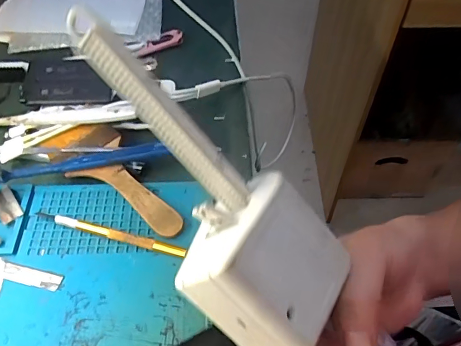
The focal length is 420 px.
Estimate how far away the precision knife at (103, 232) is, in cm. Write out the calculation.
Edge pixels: (37, 214), (186, 253)
Real size across the line of sight ≈ 12.6 cm
Size in the image = √((186 − 37)² + (253 − 214)²) = 154 px
Depth = focal length × real size / size in the image = 420 × 12.6 / 154 = 34.4 cm
